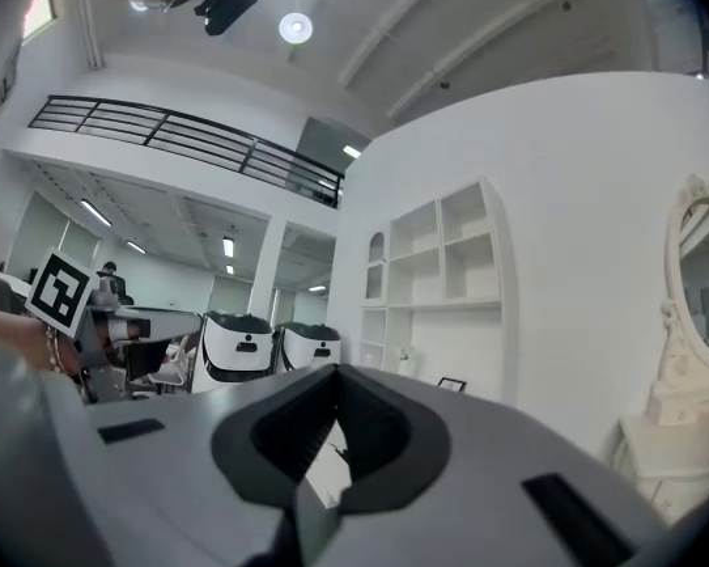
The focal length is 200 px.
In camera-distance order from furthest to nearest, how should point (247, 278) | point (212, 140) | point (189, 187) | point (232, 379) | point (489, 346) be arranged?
1. point (247, 278)
2. point (212, 140)
3. point (189, 187)
4. point (232, 379)
5. point (489, 346)

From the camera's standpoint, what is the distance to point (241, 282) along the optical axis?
6.285 meters

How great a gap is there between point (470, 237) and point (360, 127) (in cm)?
435.1

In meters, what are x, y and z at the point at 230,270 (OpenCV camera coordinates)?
(-3.930, -0.371, 5.553)

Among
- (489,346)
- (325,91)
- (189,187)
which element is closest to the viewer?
(489,346)

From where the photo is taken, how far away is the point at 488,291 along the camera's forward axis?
980mm

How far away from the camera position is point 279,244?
236.5 centimetres

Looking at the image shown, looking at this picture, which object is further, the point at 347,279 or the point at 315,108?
the point at 315,108

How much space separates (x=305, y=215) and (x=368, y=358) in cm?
209.6

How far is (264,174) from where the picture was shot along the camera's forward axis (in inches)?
99.88

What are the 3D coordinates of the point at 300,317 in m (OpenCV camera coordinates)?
(-1.846, 1.185, 6.541)

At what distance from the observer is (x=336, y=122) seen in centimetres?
342.7

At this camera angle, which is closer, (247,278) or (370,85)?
(370,85)

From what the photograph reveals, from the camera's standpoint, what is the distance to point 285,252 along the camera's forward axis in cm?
394.9

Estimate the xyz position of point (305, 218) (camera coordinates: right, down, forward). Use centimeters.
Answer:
(-68.9, -92.3, 261.6)

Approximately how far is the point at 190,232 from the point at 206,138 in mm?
1987

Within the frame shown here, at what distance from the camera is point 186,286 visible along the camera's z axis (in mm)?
5156

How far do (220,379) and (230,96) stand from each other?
4.535m

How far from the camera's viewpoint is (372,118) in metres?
3.939

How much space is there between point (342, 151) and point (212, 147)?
2846 millimetres

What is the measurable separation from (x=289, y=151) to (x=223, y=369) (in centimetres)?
323.6

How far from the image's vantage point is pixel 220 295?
5815mm

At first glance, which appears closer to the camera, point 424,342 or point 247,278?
point 424,342
